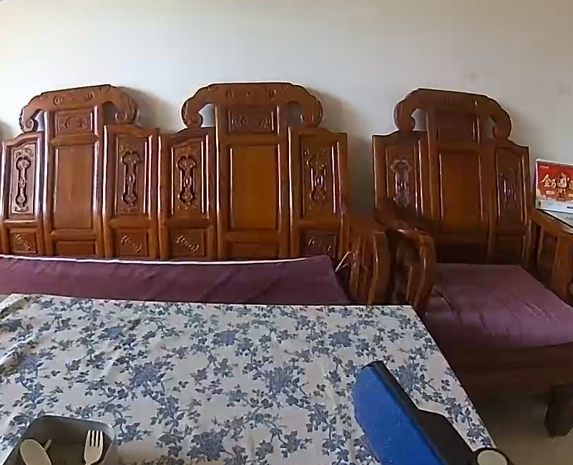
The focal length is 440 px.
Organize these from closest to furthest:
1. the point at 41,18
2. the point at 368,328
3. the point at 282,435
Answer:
the point at 282,435, the point at 368,328, the point at 41,18

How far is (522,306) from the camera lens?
47.48 inches

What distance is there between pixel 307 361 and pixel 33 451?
48.8cm

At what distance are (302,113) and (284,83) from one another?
126 mm

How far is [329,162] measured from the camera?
1.61 metres

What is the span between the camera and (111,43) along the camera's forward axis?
5.027 ft

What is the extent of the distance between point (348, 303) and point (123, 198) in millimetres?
922

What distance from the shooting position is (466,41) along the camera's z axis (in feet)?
5.17

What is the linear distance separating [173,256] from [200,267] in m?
0.16

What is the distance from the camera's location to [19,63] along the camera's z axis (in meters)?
1.52

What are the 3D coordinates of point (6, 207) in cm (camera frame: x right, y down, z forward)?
(-115.0, -11.4, 156.5)

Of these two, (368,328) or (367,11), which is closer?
(368,328)

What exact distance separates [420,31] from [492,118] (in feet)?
1.44

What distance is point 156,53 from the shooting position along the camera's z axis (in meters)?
1.56

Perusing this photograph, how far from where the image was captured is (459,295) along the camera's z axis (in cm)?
126.8

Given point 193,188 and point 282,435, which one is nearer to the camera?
point 282,435

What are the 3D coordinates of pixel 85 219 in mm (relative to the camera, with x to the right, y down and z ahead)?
(-773, -54, 1581)

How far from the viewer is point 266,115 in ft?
5.21

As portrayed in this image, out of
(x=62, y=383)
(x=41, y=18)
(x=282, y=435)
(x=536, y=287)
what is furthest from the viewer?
(x=41, y=18)

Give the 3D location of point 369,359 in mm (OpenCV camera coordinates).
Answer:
(162, 231, 790)

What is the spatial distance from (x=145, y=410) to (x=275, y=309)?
42.6 centimetres

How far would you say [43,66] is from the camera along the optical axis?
5.039 ft

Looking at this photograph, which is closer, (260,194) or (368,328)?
(368,328)
